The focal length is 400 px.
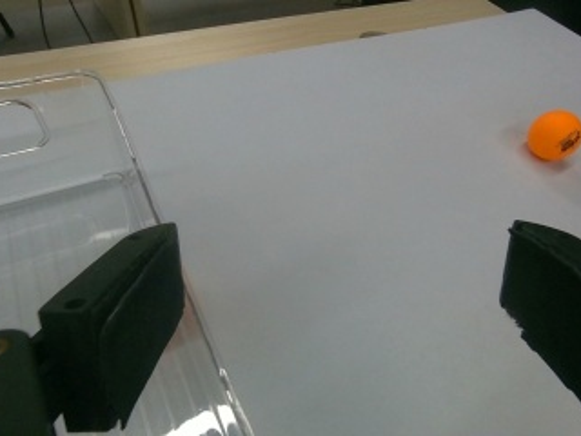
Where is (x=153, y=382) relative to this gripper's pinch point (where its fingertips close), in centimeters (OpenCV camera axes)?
(-7.9, 7.2, 7.8)

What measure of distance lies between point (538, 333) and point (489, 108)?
347mm

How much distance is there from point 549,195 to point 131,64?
0.39m

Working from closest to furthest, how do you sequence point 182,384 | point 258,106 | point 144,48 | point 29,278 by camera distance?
1. point 182,384
2. point 29,278
3. point 258,106
4. point 144,48

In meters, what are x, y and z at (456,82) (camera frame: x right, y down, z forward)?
(0.168, -0.136, 0.390)

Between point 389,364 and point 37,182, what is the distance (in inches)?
9.59

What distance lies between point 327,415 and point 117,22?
1.67 meters

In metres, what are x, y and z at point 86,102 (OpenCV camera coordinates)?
(-0.159, -0.090, 0.311)

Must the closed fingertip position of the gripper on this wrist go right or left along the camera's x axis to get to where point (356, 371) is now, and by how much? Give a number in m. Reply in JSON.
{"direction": "right", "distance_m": 0.021}

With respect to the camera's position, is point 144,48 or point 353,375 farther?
point 144,48

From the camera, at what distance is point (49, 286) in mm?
217

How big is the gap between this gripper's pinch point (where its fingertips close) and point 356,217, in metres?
0.16

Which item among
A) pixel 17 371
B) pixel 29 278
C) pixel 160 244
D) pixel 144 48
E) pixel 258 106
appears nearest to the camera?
pixel 17 371

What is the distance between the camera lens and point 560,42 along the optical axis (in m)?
0.47

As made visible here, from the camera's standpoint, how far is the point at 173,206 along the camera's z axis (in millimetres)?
258

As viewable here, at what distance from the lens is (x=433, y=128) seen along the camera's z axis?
1.115 ft

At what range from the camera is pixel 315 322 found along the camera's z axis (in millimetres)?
218

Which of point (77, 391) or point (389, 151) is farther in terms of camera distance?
point (389, 151)

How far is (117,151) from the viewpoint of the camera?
282 mm

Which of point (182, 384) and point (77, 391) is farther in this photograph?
point (182, 384)

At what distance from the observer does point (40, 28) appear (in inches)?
59.77

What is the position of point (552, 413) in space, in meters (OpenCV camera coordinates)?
(0.138, 0.103, 0.200)

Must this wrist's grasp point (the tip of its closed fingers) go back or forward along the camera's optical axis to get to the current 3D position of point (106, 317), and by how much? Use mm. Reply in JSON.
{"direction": "back", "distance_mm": 49}

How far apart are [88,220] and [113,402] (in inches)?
8.03

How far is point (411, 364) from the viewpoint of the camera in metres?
0.21

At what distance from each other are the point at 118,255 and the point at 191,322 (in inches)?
5.56

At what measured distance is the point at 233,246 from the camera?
0.800 ft
